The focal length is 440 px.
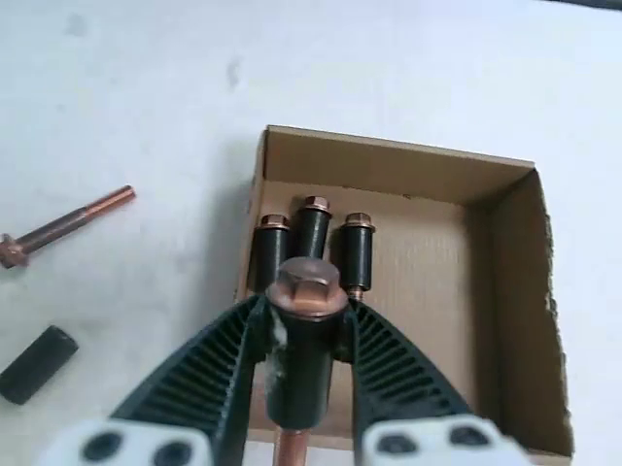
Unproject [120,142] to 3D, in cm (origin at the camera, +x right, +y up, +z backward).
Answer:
(-12.2, 5.6, -26.9)

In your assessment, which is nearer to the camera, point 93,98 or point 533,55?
point 93,98

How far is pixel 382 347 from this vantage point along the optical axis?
0.341ft

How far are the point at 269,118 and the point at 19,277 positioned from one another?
0.556ft

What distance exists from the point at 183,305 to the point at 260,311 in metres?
0.133

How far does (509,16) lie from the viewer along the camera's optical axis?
1.160 ft

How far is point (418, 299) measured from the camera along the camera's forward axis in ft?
0.832

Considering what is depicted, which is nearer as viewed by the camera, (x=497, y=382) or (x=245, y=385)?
(x=245, y=385)

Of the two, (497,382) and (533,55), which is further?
(533,55)

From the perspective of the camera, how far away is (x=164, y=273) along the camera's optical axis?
24.3 centimetres

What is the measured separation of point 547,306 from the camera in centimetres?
21.6

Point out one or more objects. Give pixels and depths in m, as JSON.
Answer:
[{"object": "cardboard box", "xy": [408, 170], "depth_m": 0.251}]

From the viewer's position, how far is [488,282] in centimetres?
26.2

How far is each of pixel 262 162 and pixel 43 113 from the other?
149 millimetres

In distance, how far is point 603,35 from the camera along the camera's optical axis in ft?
1.180

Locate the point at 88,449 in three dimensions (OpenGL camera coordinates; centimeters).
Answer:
(-3.7, -3.4, -6.9)

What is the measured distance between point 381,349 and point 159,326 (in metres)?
0.164

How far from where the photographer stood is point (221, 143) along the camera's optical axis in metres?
0.278
